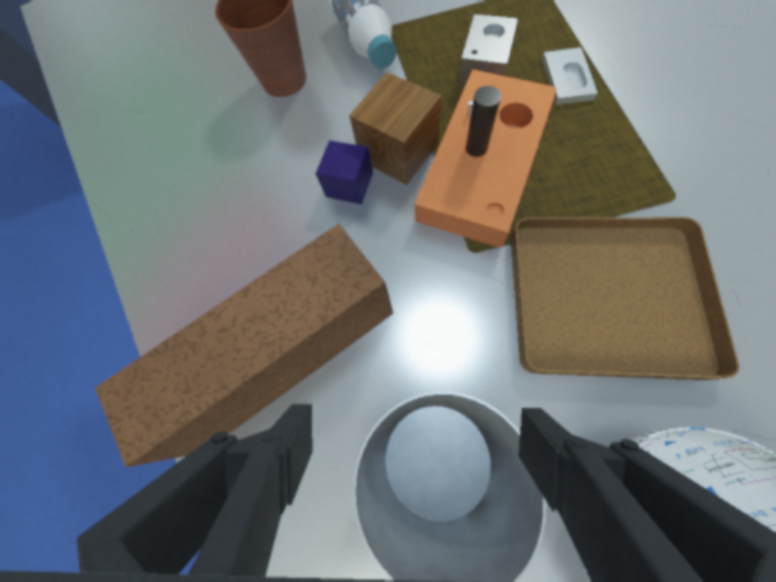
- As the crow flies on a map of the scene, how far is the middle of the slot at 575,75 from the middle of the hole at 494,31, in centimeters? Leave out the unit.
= 10
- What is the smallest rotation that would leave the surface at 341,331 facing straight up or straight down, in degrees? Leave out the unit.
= 90
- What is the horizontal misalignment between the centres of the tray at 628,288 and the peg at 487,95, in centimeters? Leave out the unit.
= 18
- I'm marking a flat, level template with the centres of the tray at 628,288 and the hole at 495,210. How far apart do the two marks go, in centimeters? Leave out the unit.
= 12
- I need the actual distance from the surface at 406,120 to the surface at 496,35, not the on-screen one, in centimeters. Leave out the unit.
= 18
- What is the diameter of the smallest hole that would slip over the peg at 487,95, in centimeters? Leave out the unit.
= 2
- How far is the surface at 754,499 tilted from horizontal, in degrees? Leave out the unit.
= 38
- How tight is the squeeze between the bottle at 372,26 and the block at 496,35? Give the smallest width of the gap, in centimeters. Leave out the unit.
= 7
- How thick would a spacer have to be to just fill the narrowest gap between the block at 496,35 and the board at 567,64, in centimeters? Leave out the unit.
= 4
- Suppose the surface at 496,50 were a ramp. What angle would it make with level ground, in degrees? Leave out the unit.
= 0
